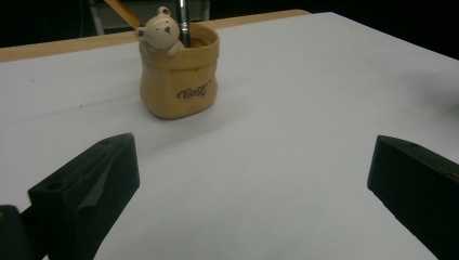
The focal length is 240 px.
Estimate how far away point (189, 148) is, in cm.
22.5
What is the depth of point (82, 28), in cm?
142.0
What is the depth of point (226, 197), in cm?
19.1
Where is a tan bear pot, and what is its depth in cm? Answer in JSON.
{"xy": [178, 81], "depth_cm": 22.2}
